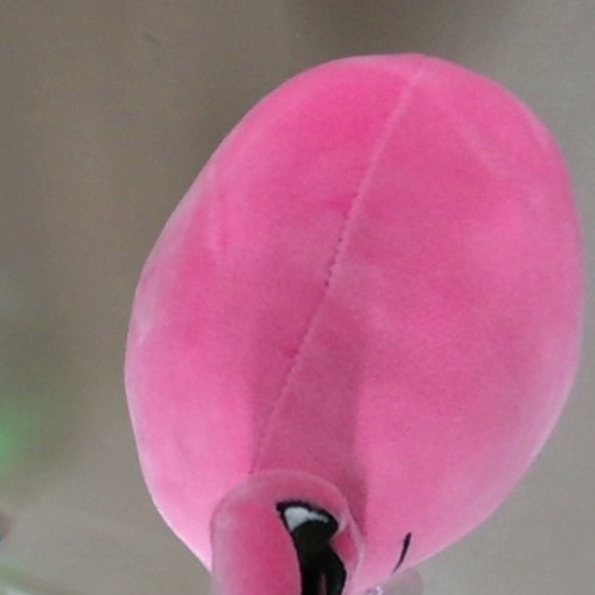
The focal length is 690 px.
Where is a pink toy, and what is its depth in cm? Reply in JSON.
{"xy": [356, 327], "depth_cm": 17.9}
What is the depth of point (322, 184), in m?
0.19
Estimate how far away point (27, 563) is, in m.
1.00
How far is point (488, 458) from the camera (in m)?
0.19
